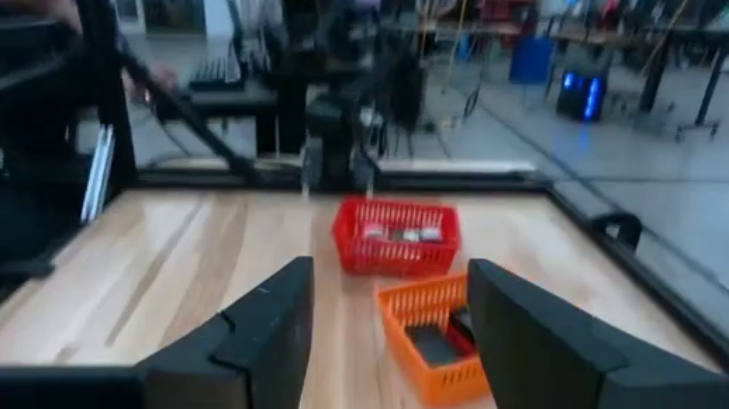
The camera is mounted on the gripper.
> Compare the depth of the spot at pixel (x=55, y=295) and the spot at pixel (x=542, y=142). Which is farther?
The spot at pixel (x=542, y=142)
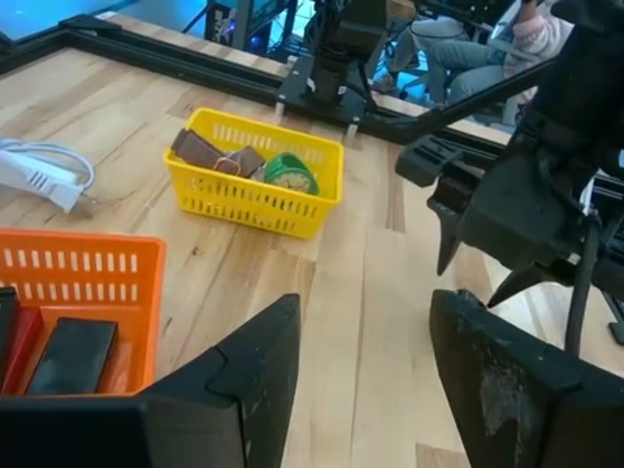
> Compare the depth of the spot at pixel (x=372, y=260) and the spot at pixel (x=14, y=325). Which is farther?
The spot at pixel (x=372, y=260)
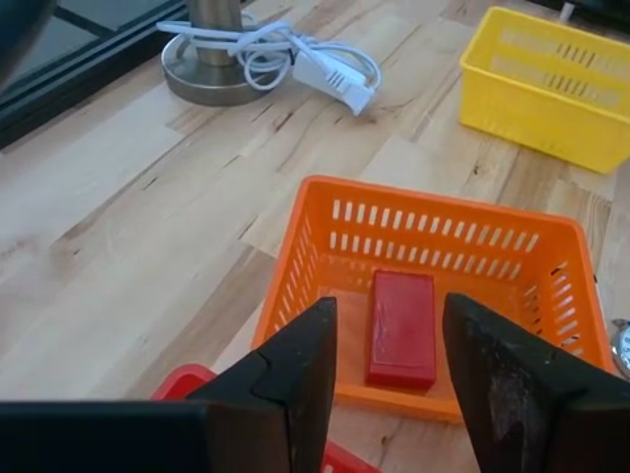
> Compare the depth of the spot at pixel (x=85, y=37) and the spot at pixel (x=30, y=260). Which is farther?
The spot at pixel (x=85, y=37)
